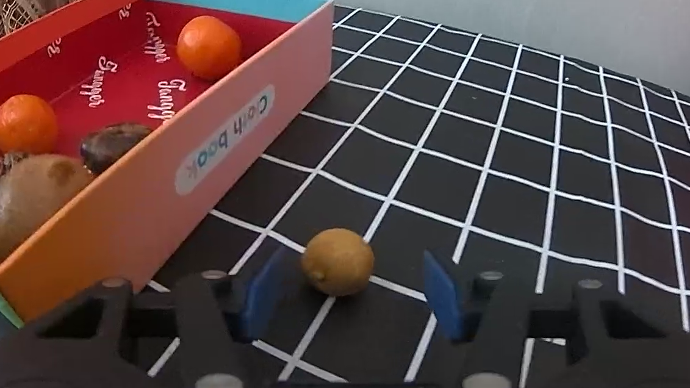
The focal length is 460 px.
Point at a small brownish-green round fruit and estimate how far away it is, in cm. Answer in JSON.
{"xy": [336, 260], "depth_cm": 15.7}
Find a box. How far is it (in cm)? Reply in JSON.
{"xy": [99, 57], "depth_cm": 29.4}
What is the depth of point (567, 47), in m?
0.411
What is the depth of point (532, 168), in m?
0.245
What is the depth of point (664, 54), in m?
0.368
